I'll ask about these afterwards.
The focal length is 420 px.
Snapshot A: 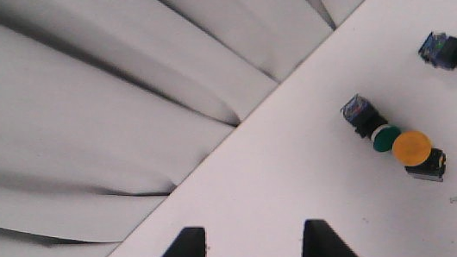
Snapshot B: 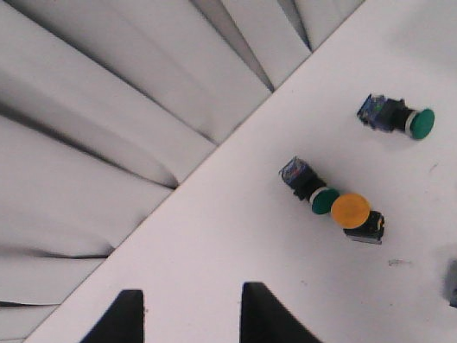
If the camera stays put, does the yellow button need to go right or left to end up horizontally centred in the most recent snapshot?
left
